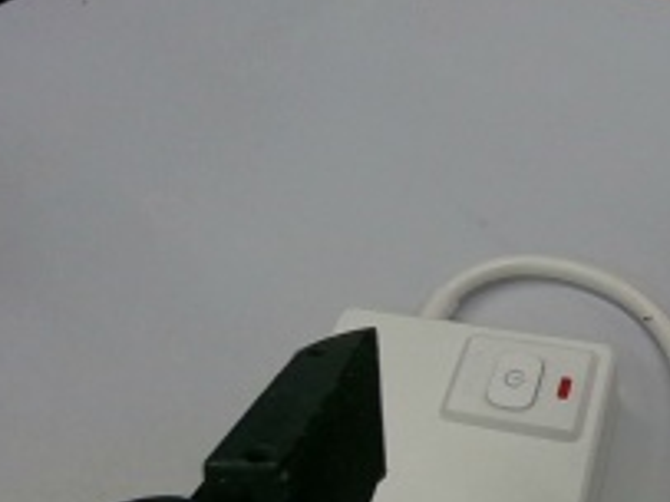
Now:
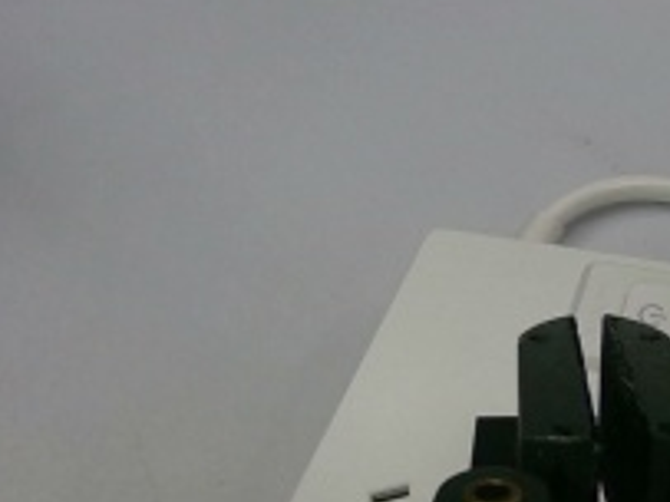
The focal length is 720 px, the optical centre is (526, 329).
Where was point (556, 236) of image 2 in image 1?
[451, 308]
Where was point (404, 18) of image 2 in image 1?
[331, 109]
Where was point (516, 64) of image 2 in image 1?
[427, 153]
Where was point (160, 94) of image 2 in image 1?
[114, 179]
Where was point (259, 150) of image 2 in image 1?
[203, 232]
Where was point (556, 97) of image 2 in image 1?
[459, 183]
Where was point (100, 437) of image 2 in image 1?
[68, 489]
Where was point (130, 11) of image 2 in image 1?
[85, 100]
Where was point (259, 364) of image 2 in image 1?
[204, 423]
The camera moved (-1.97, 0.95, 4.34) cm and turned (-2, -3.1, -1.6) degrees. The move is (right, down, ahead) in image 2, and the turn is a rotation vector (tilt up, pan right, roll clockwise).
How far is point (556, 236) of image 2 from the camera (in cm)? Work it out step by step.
In image 1: (451, 308)
Lens distortion: small
Without the rotation = (451, 308) rotated by (2, 3.1, 1.6) degrees = (491, 281)
Shift in x = 491 - 556 = -65 px
Pixels from centre = 491 - 526 = -35 px
Depth = (focal length * move right - pixels from centre * move ahead) / shift = (720 * (-1.97) - (-35) * 4.34) / (-65) = (-1418.4 - (-151.9)) / (-65) = -1266.5 / (-65) = 19.5 cm
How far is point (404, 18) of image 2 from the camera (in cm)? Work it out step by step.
In image 1: (331, 109)
Lens distortion: small
Without the rotation = (331, 109) rotated by (2, 3.1, 1.6) degrees = (377, 79)
Shift in y = 79 - 18 = 61 px
Pixels from centre = 79 - 329 = -250 px
Depth = (focal length * move down - pixels from centre * move ahead) / shift = (720 * 0.95 - (-250) * 4.34) / 61 = (684 - (-1085)) / 61 = 1769 / 61 = 29.0 cm
